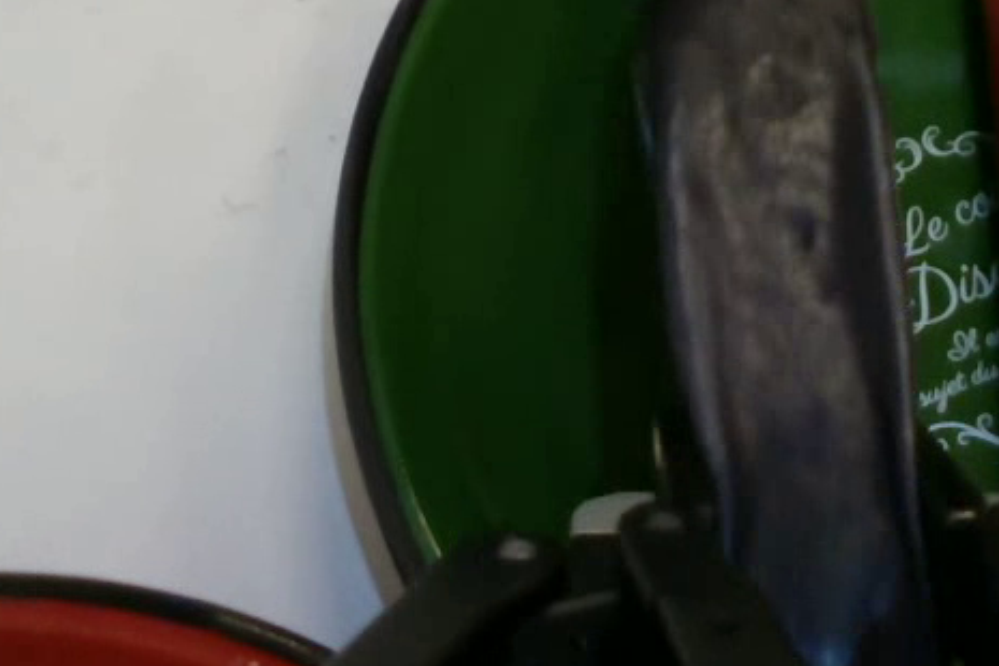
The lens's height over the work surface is 232 mm.
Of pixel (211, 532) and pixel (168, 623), pixel (168, 623) is higher.
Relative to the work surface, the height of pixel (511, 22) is 21 mm.
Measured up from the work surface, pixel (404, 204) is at 25 mm.
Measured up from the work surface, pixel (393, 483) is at 30 mm.
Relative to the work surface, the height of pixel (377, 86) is 31 mm.
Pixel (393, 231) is 26 mm above the work surface.
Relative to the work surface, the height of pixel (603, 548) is 88 mm.
